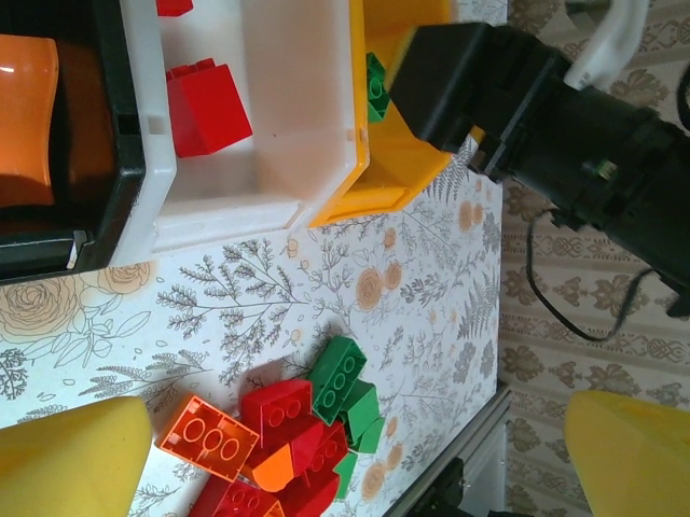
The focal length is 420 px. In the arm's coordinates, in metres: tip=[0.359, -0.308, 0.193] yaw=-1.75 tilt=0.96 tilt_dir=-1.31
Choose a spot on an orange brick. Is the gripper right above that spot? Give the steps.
Orange brick: at (27, 119)
Going straight down, the gripper lands at: (69, 314)
Gap right in the picture ≈ -0.021 m
Gap up in the picture ≈ 0.082 m
Picture right, in the arm's axes = (cos(yaw), sin(yaw)) = (cos(-1.75), sin(-1.75)) = (-0.178, -0.984)
Picture up, in the arm's axes = (-sin(yaw), cos(yaw)) = (0.984, -0.178)
Move = gap right · picture right + gap up · picture up = -0.021 · (-0.178, -0.984) + 0.082 · (0.984, -0.178) = (0.084, 0.006) m
Goal = tip + move = (0.359, -0.308) + (0.084, 0.006) = (0.443, -0.302) m
Length of the move = √(0.084² + 0.006²) = 0.084 m
Lined up (within 0.02 m)? 0.084 ≥ 0.02, so no
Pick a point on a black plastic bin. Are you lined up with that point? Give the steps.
Black plastic bin: at (119, 129)
Going straight down, the gripper lands at: (69, 314)
Gap right in the picture ≈ -0.006 m, after correcting for the viewing angle (in raw pixels, the point is right of the landing spot)
Gap up in the picture ≈ 0.074 m
Picture right, in the arm's axes = (cos(yaw), sin(yaw)) = (cos(-1.75), sin(-1.75)) = (-0.178, -0.984)
Picture up, in the arm's axes = (-sin(yaw), cos(yaw)) = (0.984, -0.178)
Move = gap right · picture right + gap up · picture up = -0.006 · (-0.178, -0.984) + 0.074 · (0.984, -0.178) = (0.074, -0.007) m
Goal = tip + move = (0.359, -0.308) + (0.074, -0.007) = (0.433, -0.315) m
Length of the move = √(0.074² + (-0.007)²) = 0.074 m
Lined up (within 0.02 m)? 0.074 ≥ 0.02, so no
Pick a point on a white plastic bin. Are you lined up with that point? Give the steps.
White plastic bin: at (291, 108)
Going straight down, the gripper lands at: (69, 314)
Gap right in the picture ≈ 0.110 m
Gap up in the picture ≈ 0.109 m
Picture right, in the arm's axes = (cos(yaw), sin(yaw)) = (cos(-1.75), sin(-1.75)) = (-0.178, -0.984)
Picture up, in the arm's axes = (-sin(yaw), cos(yaw)) = (0.984, -0.178)
Move = gap right · picture right + gap up · picture up = 0.110 · (-0.178, -0.984) + 0.109 · (0.984, -0.178) = (0.088, -0.128) m
Goal = tip + move = (0.359, -0.308) + (0.088, -0.128) = (0.447, -0.436) m
Length of the move = √(0.088² + (-0.128)²) = 0.155 m
Lined up (within 0.02 m)? 0.155 ≥ 0.02, so no
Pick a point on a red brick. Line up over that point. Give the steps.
Red brick: at (210, 108)
Going straight down, the gripper lands at: (69, 314)
Gap right in the picture ≈ 0.058 m
Gap up in the picture ≈ 0.100 m
Picture right, in the arm's axes = (cos(yaw), sin(yaw)) = (cos(-1.75), sin(-1.75)) = (-0.178, -0.984)
Picture up, in the arm's axes = (-sin(yaw), cos(yaw)) = (0.984, -0.178)
Move = gap right · picture right + gap up · picture up = 0.058 · (-0.178, -0.984) + 0.100 · (0.984, -0.178) = (0.088, -0.075) m
Goal = tip + move = (0.359, -0.308) + (0.088, -0.075) = (0.447, -0.383) m
Length of the move = √(0.088² + (-0.075)²) = 0.116 m
Lined up to begin with (within 0.02 m)? 0.116 ≥ 0.02, so no
